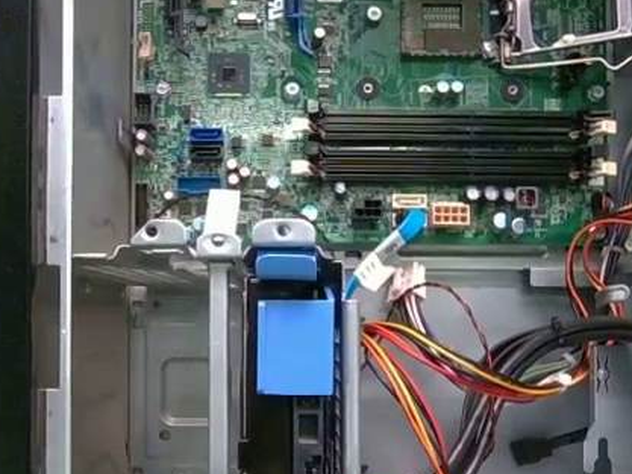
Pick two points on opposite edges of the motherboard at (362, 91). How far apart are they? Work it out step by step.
Actual size ≈ 24.4 cm
Edge pixels: (134, 91), (606, 91)
Size in the image = 606 - 134 = 472 px
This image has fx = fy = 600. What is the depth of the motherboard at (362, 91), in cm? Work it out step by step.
Distance from the camera = focal length * actual size / size in the image = 600 * 24.4 / 472 = 31.0 cm
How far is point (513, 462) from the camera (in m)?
0.322
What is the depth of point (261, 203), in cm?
30.6
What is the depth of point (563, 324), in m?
0.269
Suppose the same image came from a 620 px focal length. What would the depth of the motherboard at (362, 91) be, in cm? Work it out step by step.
Distance from the camera = focal length * actual size / size in the image = 620 * 24.4 / 472 = 32.1 cm
